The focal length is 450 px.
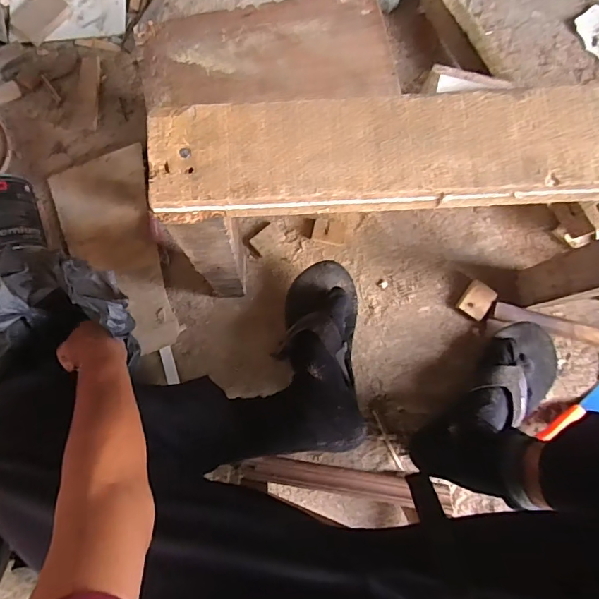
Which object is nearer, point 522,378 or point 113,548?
point 113,548

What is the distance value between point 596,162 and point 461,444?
1.601ft

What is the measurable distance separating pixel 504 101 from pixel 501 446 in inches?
19.38

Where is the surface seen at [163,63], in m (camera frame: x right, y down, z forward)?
(-0.179, -0.306, 0.538)

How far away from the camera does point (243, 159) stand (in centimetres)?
22.8

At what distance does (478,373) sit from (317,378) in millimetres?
252

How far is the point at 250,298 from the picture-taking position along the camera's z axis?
743 millimetres

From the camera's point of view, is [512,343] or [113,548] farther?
[512,343]

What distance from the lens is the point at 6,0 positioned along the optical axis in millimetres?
723

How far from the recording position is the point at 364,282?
2.497 feet

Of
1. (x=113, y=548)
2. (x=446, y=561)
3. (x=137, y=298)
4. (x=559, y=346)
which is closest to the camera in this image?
(x=113, y=548)

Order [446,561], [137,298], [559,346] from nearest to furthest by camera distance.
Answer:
1. [446,561]
2. [137,298]
3. [559,346]

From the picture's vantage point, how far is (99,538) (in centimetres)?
30.1

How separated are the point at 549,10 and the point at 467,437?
0.760 metres

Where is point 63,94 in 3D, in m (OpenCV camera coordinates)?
(-0.428, -0.370, 0.727)

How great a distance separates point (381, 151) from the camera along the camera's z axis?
23.6 centimetres

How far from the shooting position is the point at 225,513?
48.2 centimetres

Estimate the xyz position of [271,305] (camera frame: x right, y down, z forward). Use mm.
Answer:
(-55, 6, 748)

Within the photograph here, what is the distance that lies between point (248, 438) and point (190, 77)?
471 millimetres

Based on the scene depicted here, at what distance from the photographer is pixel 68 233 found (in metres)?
0.703

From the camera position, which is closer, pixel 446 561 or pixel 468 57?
pixel 446 561

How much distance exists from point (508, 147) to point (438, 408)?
57.3cm

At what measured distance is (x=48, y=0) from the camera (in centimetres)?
73.8
